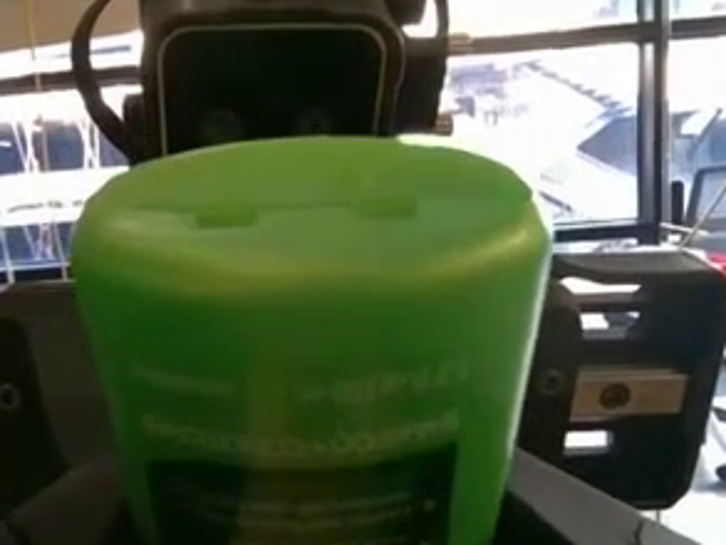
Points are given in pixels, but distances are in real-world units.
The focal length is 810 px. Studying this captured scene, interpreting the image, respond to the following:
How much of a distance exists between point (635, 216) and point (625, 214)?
0.141ft

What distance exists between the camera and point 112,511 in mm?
73

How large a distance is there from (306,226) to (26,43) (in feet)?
11.95

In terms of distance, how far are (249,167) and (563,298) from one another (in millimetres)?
108

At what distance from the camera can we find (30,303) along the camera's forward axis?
0.14m

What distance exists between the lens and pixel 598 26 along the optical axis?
357.1 centimetres

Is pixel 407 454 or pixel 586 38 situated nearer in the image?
pixel 407 454

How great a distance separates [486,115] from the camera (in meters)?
3.61

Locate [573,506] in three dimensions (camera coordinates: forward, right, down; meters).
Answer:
(0.081, 0.020, 0.023)

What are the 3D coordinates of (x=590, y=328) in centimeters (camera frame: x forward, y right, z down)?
(18.4, 4.8, 1.2)

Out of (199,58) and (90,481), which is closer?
(90,481)

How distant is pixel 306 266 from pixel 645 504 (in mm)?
154

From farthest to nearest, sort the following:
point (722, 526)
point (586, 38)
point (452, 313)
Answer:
1. point (586, 38)
2. point (722, 526)
3. point (452, 313)

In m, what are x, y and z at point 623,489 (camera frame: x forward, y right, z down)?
(0.189, 0.057, 0.049)

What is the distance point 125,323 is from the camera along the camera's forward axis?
0.06m

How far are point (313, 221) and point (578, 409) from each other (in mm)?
132

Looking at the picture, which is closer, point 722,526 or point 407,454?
point 407,454

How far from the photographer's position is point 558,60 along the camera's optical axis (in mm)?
3593

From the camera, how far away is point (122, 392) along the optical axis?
0.222ft

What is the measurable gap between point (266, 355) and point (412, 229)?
1.6 centimetres

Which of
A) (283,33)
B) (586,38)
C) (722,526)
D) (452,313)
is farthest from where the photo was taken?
(586,38)

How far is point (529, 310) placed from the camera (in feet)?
0.23

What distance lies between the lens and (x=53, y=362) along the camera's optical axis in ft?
0.44
